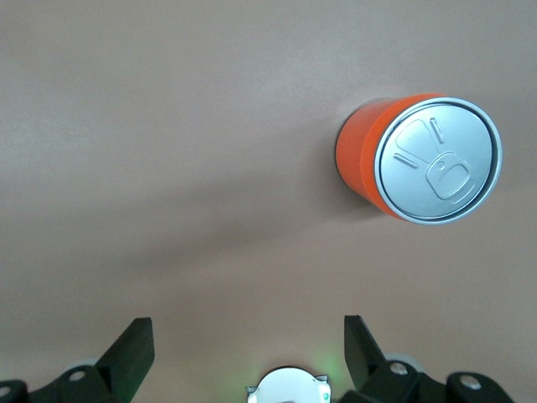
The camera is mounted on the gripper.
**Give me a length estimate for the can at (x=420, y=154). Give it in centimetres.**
Estimated 24.3 cm.

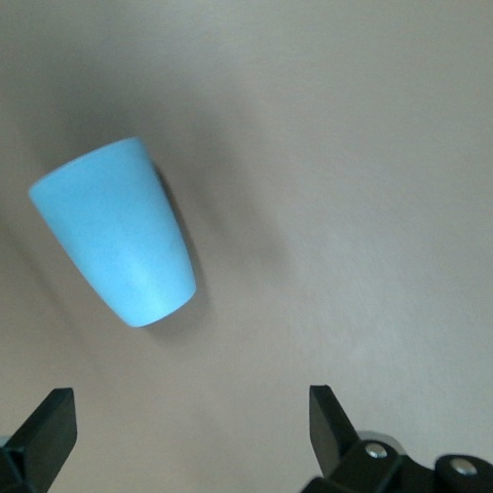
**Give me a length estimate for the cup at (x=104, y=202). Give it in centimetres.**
Estimated 10.4 cm.

